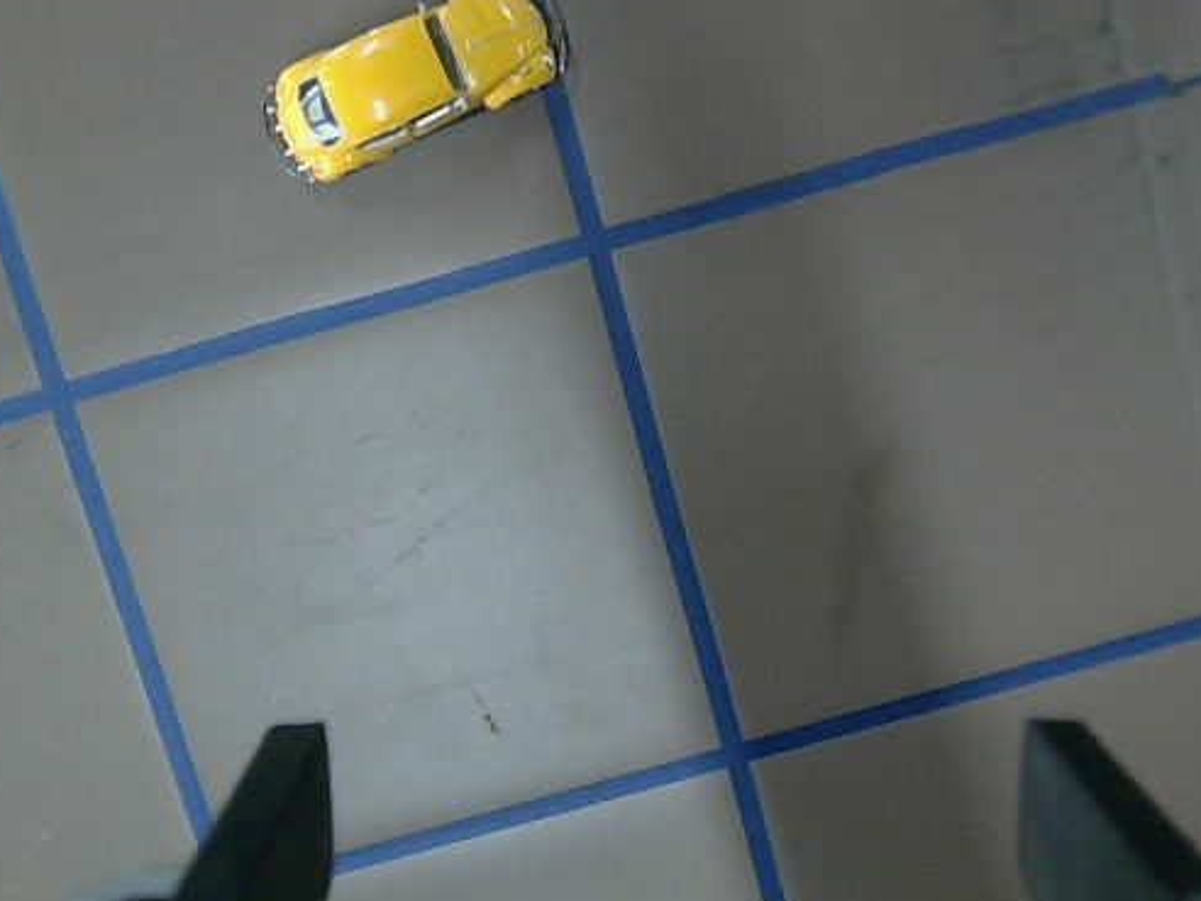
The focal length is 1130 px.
In the real world, how long is the car at pixel (347, 106)?
125 millimetres or so.
Does a 70 millimetres opening suffice to grasp the car at pixel (347, 106) across its width? Yes or no?
Yes.
